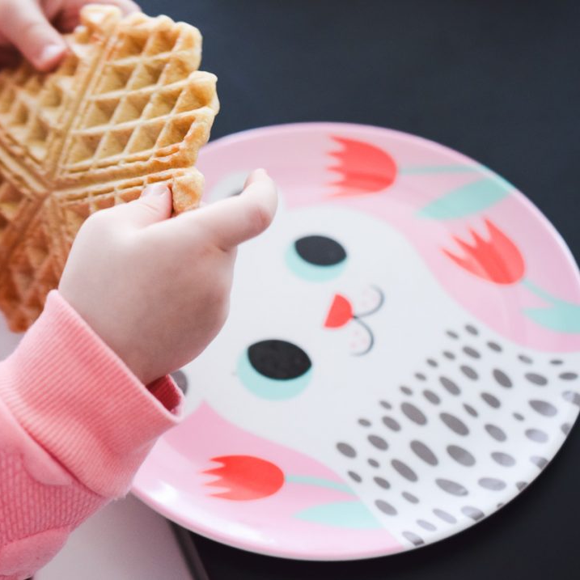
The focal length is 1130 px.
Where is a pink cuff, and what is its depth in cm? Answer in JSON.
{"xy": [83, 400], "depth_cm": 46.2}
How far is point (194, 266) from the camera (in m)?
0.467
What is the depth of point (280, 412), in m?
0.605
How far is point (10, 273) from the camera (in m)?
0.619
